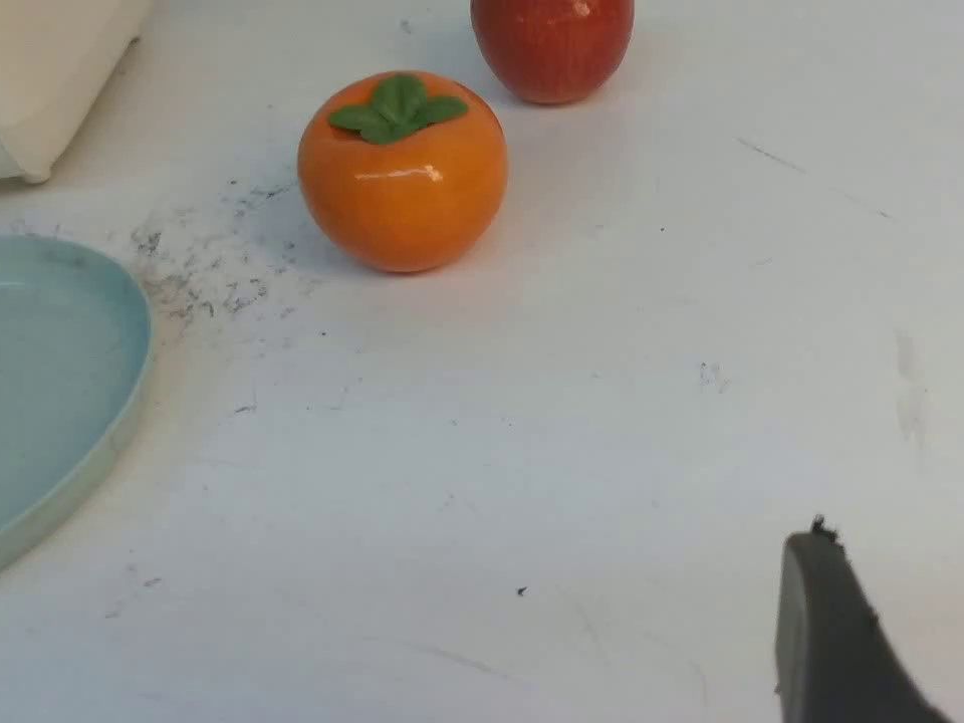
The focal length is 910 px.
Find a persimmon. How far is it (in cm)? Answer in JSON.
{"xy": [403, 149], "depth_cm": 33.6}
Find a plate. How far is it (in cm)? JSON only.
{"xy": [23, 312], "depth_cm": 36.5}
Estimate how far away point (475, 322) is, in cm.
34.9
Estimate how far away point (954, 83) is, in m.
0.47
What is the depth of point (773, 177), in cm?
41.3
